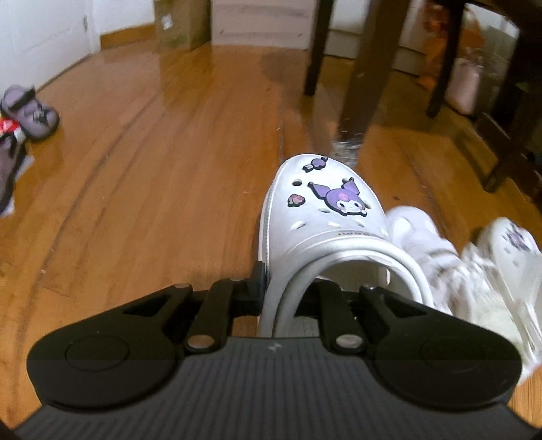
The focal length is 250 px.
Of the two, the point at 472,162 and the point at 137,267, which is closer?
the point at 137,267

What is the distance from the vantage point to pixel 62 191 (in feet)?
1.177

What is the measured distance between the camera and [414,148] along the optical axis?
51.2cm

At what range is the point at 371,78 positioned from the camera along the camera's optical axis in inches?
10.57

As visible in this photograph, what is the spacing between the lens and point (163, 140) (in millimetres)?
465

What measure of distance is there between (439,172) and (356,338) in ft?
1.781

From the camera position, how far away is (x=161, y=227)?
33.0cm

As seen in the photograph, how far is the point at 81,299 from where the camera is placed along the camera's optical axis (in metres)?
0.243

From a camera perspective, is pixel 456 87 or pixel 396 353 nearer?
pixel 396 353

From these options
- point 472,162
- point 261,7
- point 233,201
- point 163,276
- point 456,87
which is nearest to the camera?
point 163,276

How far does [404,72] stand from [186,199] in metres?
1.154

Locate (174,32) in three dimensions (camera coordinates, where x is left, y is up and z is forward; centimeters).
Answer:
(44.3, 80.7, 85.2)

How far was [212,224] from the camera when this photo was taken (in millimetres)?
340

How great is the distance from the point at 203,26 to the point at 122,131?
0.815 m

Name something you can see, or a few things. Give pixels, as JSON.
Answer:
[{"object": "charm clog", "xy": [325, 216]}]

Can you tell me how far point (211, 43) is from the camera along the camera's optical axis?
3.275 ft

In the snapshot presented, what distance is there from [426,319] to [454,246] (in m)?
0.372

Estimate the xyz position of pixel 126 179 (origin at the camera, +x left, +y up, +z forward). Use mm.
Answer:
(260, 58, 388)
